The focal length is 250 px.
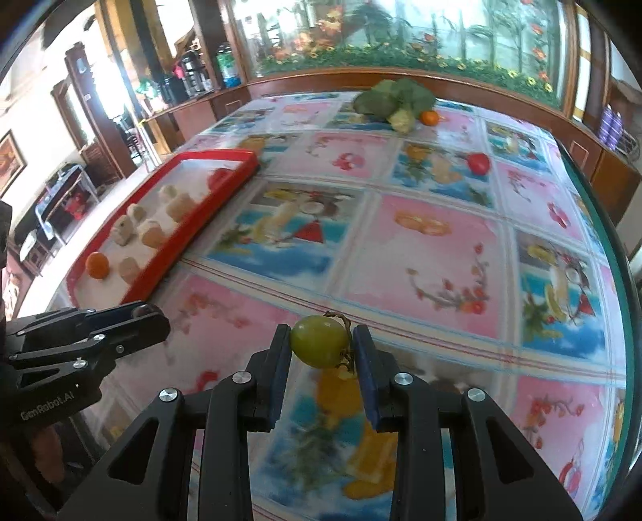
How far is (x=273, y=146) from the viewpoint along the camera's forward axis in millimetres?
355

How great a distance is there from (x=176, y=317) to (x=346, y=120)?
40.6 cm

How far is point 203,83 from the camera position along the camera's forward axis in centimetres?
120.7

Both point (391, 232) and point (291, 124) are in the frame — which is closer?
point (391, 232)

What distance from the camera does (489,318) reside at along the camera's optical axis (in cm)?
14.8

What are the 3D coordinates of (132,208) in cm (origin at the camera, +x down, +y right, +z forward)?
(-9.0, -28.0, 28.6)

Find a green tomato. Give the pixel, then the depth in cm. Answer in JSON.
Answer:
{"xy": [320, 346], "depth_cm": 10.4}

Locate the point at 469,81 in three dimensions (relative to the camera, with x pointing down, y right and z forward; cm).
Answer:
(-84.0, 67.9, 71.6)

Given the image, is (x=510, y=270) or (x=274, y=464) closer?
(x=274, y=464)

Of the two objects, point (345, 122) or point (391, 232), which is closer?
point (391, 232)

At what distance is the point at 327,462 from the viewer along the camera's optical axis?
0.112 meters

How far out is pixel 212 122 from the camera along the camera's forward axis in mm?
1253

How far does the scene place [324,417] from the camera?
13.0 centimetres

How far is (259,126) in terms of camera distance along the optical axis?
432 mm

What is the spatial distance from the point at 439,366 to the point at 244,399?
0.408 feet

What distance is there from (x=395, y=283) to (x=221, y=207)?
215mm

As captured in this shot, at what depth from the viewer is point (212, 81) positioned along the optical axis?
1.140 m

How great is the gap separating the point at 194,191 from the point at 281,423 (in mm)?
312
